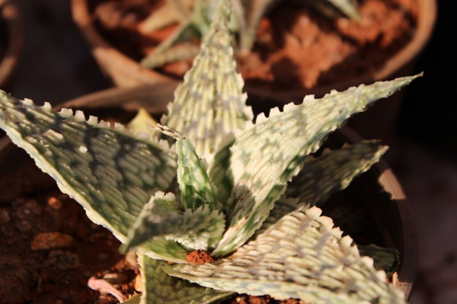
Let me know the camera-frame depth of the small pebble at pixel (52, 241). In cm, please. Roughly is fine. ~29 centimetres
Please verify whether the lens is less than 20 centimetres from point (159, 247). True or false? false
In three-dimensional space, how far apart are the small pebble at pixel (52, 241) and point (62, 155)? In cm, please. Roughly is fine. ~5 centimetres
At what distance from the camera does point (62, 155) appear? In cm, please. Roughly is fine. ~25 centimetres
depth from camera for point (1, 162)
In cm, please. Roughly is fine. ~30 centimetres
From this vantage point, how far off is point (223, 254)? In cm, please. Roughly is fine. ~27 centimetres
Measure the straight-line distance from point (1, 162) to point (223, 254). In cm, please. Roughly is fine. ~9 centimetres
